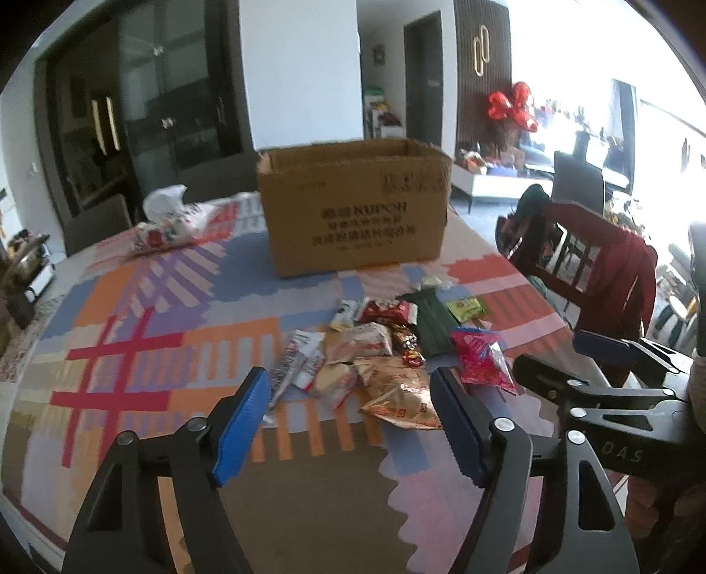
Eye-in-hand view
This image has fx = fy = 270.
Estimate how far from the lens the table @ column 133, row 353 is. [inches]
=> 10.4 in
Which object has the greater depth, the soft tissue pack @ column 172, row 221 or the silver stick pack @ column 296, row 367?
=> the soft tissue pack
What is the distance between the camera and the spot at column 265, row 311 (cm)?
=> 31.4 cm
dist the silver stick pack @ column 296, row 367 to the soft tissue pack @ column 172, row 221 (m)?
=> 0.421 m
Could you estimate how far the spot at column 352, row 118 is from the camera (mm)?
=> 1228 mm
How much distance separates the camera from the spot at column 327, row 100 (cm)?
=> 113.2 cm
